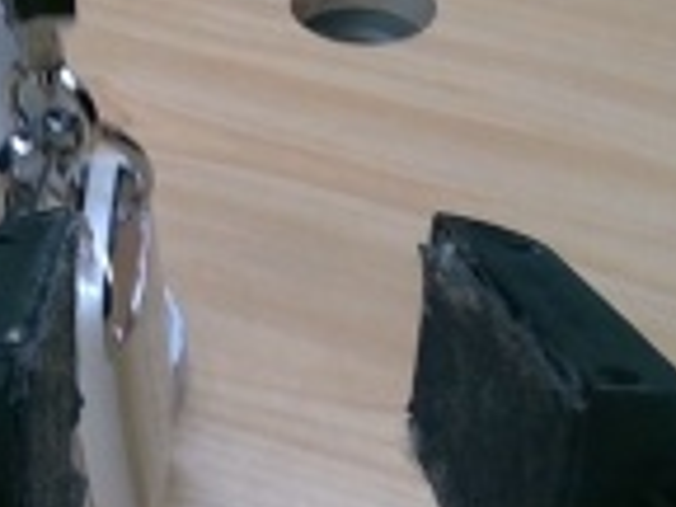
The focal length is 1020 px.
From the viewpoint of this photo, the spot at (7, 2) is 147 millimeters away.
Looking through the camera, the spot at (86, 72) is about 324 millimeters away.
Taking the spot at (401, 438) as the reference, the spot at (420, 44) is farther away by 108 millimeters.
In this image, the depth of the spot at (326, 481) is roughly 225 millimeters.
